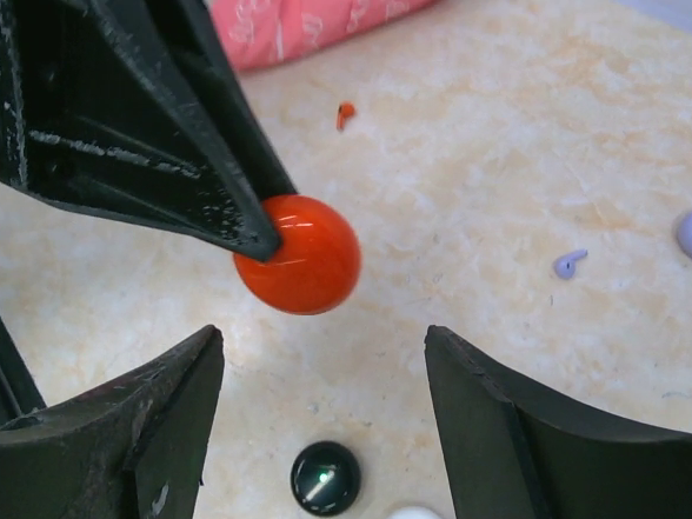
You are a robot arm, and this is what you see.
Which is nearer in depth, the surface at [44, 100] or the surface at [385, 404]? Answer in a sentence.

Of the surface at [44, 100] and the surface at [385, 404], the lower depth value goes to the surface at [44, 100].

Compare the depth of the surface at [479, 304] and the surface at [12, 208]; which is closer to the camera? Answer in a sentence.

Of the two, the surface at [479, 304] and the surface at [12, 208], the one nearest the camera is the surface at [479, 304].

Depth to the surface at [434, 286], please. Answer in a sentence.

From the lens, the surface at [434, 286] is about 384 millimetres away.

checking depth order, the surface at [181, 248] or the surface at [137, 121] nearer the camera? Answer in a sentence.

Between the surface at [181, 248] and the surface at [137, 121], the one more in the foreground is the surface at [137, 121].

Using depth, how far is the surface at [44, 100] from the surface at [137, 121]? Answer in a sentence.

A string stretched from the surface at [44, 100] to the surface at [137, 121] would measure 25 millimetres.

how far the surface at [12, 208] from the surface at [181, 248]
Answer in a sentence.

The Euclidean distance from the surface at [12, 208] to the surface at [181, 248] measures 210 millimetres.

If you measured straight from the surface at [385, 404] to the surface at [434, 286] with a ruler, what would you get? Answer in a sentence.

The vector from the surface at [385, 404] to the surface at [434, 286] has a length of 105 millimetres.

